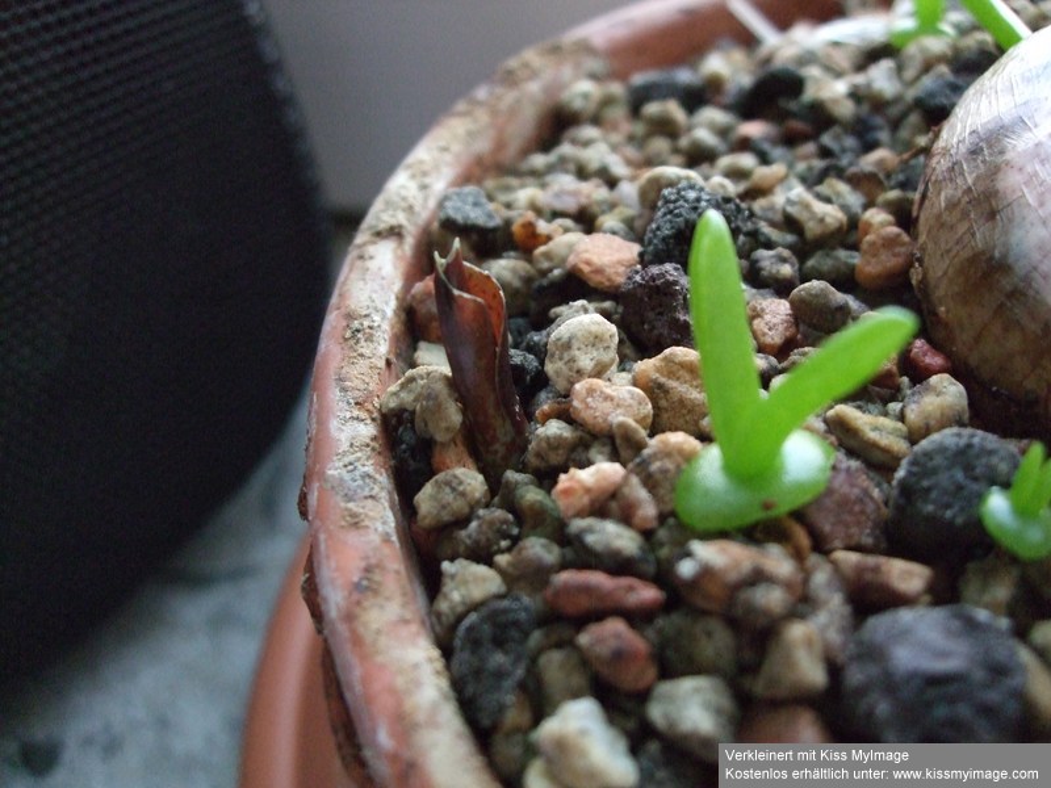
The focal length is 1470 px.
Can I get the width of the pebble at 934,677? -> 12 mm.
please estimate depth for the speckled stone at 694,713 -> 96 mm.
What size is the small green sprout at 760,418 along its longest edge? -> 20 mm.
